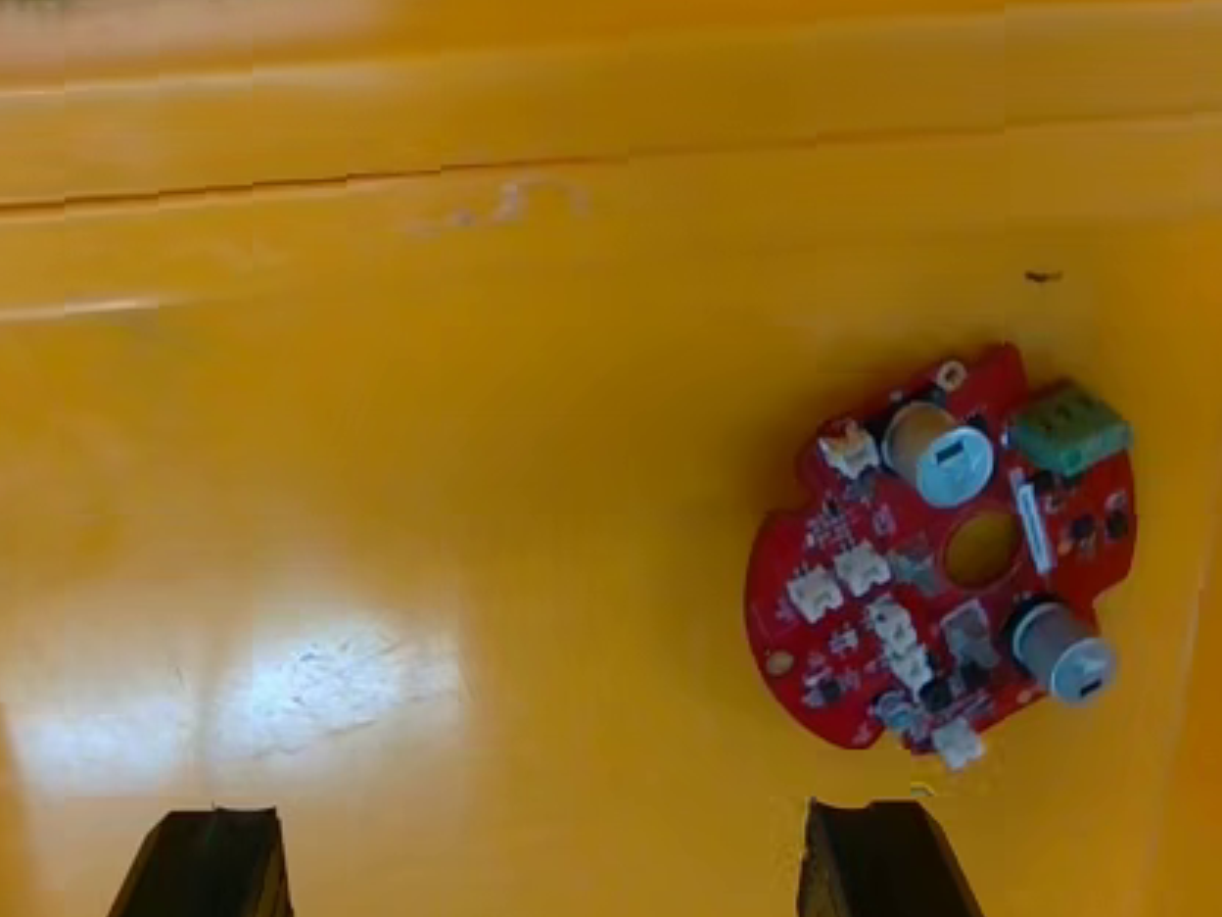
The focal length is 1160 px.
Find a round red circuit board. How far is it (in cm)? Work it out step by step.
Pixel: (859, 609)
Edges: (826, 737), (1041, 389)
Apparent size = √((1041 − 826)² + (737 − 389)²) = 409 px
True size ≈ 8.7 cm
Depth = focal length × true size ÷ apparent size = 1160 × 8.7 ÷ 409 = 24.7 cm
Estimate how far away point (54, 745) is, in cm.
24.3
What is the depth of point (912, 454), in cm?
21.6
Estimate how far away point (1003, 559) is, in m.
0.248
